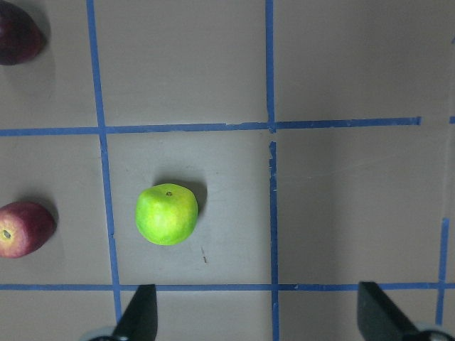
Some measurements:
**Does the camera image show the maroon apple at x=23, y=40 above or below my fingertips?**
above

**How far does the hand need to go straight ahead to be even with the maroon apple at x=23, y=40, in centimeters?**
around 27.0 centimeters

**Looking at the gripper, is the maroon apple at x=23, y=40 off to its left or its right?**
left

